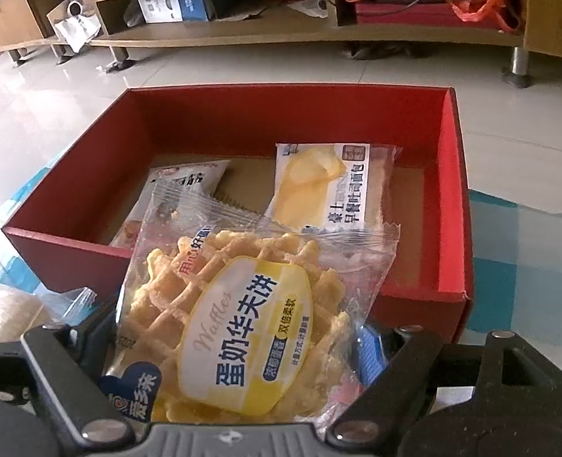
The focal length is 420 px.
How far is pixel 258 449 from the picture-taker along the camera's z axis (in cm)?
5.5

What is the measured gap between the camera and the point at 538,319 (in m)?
0.226

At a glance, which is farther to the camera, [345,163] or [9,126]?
[9,126]

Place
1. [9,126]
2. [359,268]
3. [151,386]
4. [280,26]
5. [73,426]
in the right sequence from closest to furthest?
[73,426] < [151,386] < [359,268] < [280,26] < [9,126]

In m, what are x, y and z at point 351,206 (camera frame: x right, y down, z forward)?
(0.048, -0.014, 0.285)

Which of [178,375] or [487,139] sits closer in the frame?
[178,375]

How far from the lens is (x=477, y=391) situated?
0.218 ft

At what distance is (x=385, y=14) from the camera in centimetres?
78.5

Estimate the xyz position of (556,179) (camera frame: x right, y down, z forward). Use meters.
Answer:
(0.487, -0.076, 0.637)

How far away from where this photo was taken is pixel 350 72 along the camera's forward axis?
94.6cm

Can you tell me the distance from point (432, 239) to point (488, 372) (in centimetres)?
21.8

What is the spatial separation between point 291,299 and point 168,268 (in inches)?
1.58

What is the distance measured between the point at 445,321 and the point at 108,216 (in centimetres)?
27.9

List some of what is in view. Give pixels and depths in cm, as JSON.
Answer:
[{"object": "waffle packet", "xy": [249, 311], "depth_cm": 12.1}]

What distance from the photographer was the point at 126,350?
0.368 ft

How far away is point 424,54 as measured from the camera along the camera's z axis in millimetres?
943

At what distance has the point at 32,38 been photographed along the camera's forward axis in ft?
4.306

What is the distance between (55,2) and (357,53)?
43.89 inches
